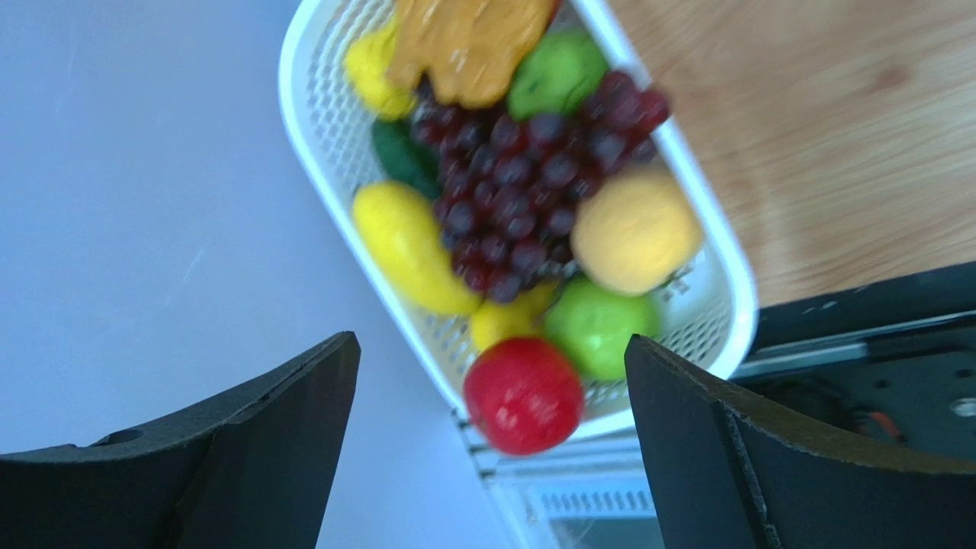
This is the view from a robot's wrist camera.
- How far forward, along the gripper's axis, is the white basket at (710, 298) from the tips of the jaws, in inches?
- About 5.1 inches, forward only.
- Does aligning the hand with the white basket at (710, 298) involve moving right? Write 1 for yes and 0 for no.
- 1
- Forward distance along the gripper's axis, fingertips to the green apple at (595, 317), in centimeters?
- Around 10.6 centimeters forward.
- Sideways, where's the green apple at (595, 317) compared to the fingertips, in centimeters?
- 6.5 centimeters right to line up with the green apple at (595, 317).
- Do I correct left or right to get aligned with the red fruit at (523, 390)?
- The red fruit at (523, 390)? right.
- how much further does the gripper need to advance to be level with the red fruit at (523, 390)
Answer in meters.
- Approx. 0.067 meters.
